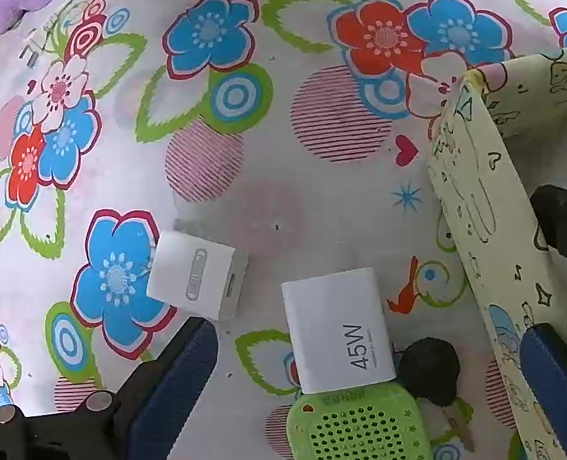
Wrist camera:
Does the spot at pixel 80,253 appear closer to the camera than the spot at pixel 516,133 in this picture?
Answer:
No
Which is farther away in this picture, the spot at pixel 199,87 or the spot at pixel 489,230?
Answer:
The spot at pixel 199,87
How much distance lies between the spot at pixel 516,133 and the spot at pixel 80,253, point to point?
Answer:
Approx. 273 millimetres
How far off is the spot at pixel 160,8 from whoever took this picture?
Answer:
Approx. 270 millimetres
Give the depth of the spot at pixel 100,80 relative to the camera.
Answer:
Approx. 269 millimetres
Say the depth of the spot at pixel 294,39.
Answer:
Approx. 234 millimetres
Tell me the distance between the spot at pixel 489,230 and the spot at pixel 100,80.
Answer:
Approx. 293 millimetres
